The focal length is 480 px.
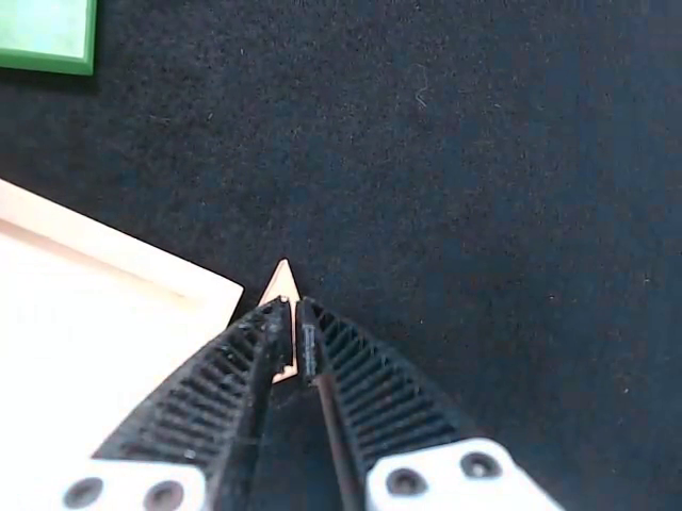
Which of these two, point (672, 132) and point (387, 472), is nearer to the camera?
point (387, 472)

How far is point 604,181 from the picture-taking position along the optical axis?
0.695ft

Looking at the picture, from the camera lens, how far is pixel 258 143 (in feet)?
0.554

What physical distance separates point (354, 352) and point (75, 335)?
8.5 cm

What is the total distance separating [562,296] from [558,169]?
5.4cm

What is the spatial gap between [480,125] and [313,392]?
124 mm

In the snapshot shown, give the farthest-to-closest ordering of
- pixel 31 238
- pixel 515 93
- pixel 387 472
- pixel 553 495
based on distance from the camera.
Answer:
pixel 515 93, pixel 553 495, pixel 31 238, pixel 387 472

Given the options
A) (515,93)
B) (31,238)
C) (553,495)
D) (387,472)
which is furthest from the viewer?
(515,93)

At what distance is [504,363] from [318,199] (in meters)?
0.092

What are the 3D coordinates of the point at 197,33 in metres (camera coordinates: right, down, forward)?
(-0.048, -0.075, 0.170)

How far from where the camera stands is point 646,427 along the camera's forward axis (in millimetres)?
194

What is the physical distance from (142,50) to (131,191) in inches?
1.93

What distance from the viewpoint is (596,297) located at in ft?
0.653

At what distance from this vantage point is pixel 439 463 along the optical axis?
0.255 ft

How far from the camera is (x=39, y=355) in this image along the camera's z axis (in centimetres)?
13.6

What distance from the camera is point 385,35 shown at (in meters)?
0.192

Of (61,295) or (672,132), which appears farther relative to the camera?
(672,132)

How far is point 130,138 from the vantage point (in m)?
0.156

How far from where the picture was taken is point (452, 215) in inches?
7.33

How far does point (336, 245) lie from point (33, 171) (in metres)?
0.097

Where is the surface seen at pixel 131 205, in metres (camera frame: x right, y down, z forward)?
(-0.064, -0.013, 0.153)

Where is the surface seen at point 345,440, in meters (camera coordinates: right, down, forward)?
(0.002, 0.035, 0.088)

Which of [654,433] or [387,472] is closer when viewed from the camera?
[387,472]
